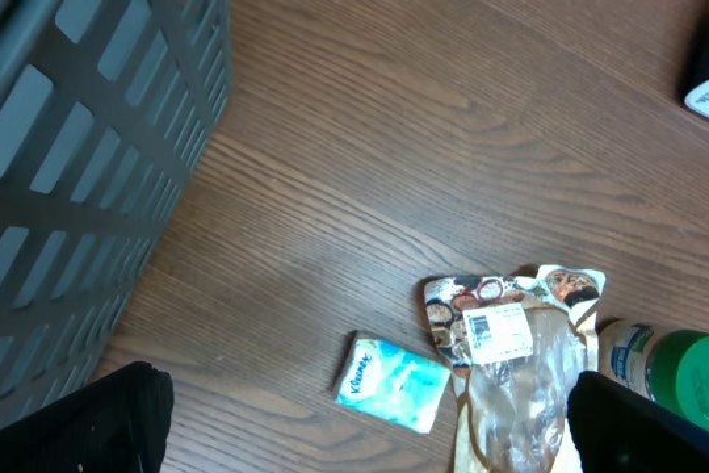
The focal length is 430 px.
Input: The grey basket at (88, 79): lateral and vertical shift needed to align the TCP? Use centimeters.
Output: 8.1 cm to the left, 5.9 cm up
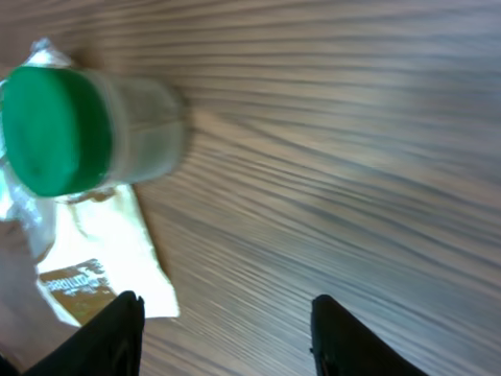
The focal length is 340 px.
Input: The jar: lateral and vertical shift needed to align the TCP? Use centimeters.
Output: 6.6 cm to the left, 3.3 cm up
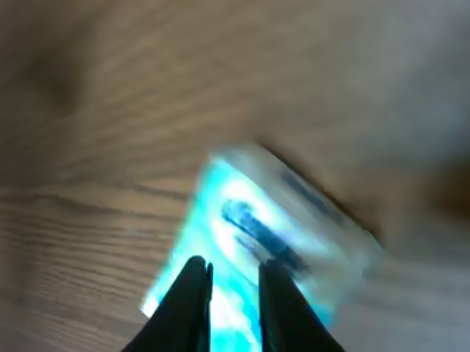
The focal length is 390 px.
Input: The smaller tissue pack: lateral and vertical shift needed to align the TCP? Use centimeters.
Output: 0.4 cm to the right, 0.8 cm up
